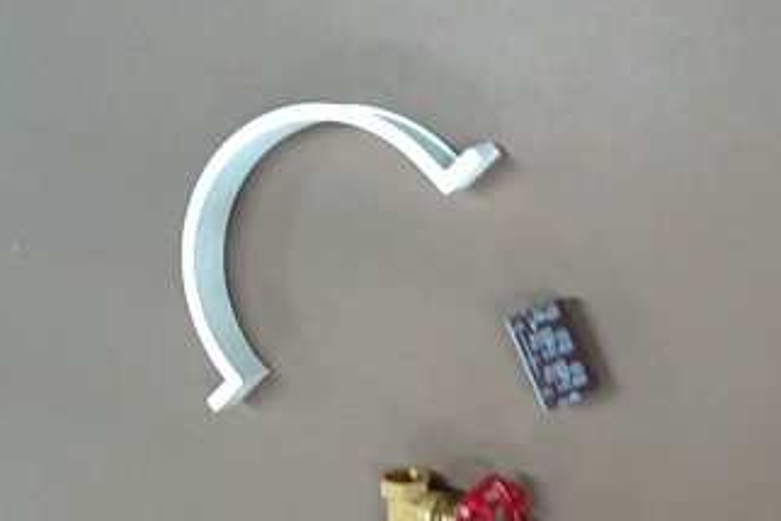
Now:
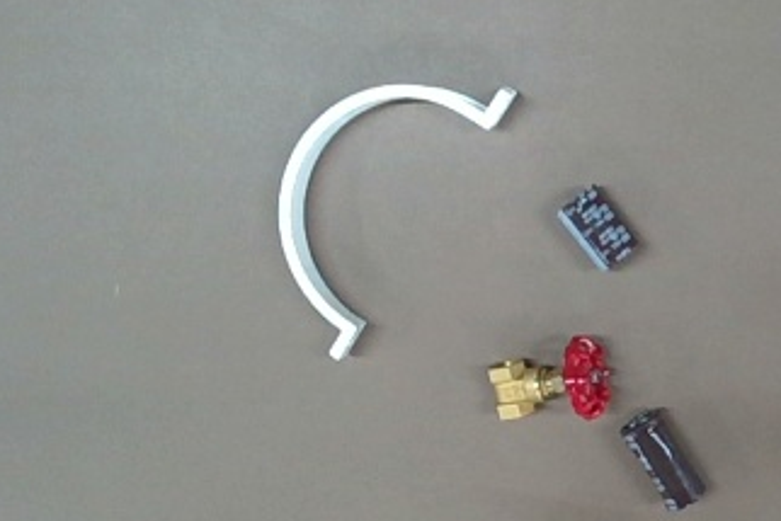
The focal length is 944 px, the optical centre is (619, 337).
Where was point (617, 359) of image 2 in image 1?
[543, 511]
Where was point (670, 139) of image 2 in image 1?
[679, 265]
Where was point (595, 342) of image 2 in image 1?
[518, 488]
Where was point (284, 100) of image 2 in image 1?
[232, 84]
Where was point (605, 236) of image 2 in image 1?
[552, 371]
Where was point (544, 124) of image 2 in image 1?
[526, 201]
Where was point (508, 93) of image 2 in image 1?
[488, 151]
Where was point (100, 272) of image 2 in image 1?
[0, 223]
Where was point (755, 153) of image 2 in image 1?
out of view
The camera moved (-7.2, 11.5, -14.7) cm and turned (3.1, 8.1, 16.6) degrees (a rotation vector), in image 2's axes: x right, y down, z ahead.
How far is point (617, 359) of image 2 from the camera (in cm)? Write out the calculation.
In image 1: (543, 511)
Lens distortion: small
With the camera's turn undone = (543, 511) rotated by (-3.1, -8.1, -16.6) degrees = (469, 602)
Parallax in y = 602 - 359 = 243 px
Pixels from centre = 602 - 337 = 265 px
Depth = (focal length · move down - pixels from centre · move ahead) / parallax = (944 · 11.5 - 265 · (-14.7)) / 243 = (10856 - (-3895.5)) / 243 = 14751.5 / 243 = 60.7 cm
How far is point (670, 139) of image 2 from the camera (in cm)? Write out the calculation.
In image 1: (679, 265)
Lens distortion: small
With the camera's turn undone = (679, 265) rotated by (-3.1, -8.1, -16.6) degrees = (531, 321)
Parallax in y = 321 - 139 = 182 px
Pixels from centre = 321 - 337 = -16 px
Depth = (focal length · move down - pixels from centre · move ahead) / parallax = (944 · 11.5 - (-16) · (-14.7)) / 182 = (10856 - 235.2) / 182 = 10620.8 / 182 = 58.4 cm
